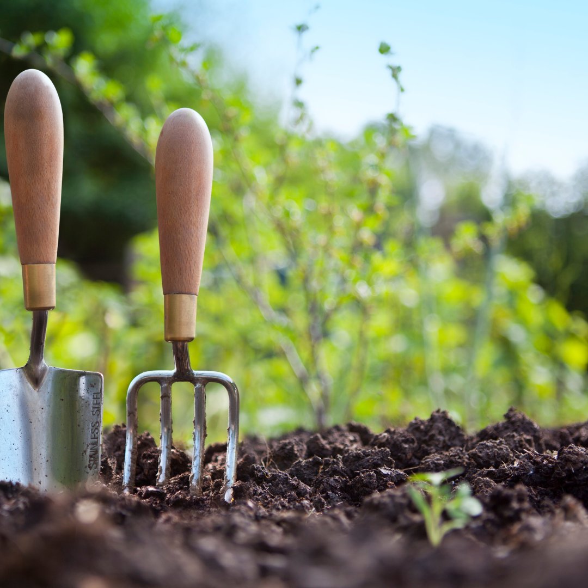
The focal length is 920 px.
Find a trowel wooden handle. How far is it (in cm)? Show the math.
Position in the image: (36, 181)
Edge pixels: (30, 69), (39, 309)
Span in pixels = sqrt((39 - 30)^2 + (309 - 69)^2) = 240 px
Physical span ≈ 16.7 cm
Depth = focal length * physical span / span in pixels = 920 * 16.7 / 240 = 64.0 cm
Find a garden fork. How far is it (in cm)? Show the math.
Position in the image: (182, 293)
Edge pixels: (182, 108), (190, 490)
Span in pixels = sqrt((190 - 182)^2 + (490 - 108)^2) = 382 px
Physical span ≈ 26.1 cm
Depth = focal length * physical span / span in pixels = 920 * 26.1 / 382 = 62.9 cm
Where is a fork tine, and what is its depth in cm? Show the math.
Position in the image: (231, 435)
Edge pixels: (230, 501), (231, 379)
Span in pixels = sqrt((231 - 230)^2 + (501 - 379)^2) = 122 px
Physical span ≈ 8.4 cm
Depth = focal length * physical span / span in pixels = 920 * 8.4 / 122 = 63.3 cm
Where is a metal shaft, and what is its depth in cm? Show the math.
Position in the image: (37, 349)
Edge pixels: (35, 387), (41, 310)
Span in pixels = sqrt((41 - 35)^2 + (387 - 310)^2) = 77 px
Physical span ≈ 5.5 cm
Depth = focal length * physical span / span in pixels = 920 * 5.5 / 77 = 65.7 cm
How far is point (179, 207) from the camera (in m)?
0.623
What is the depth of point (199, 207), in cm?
62.9
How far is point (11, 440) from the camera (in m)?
0.636
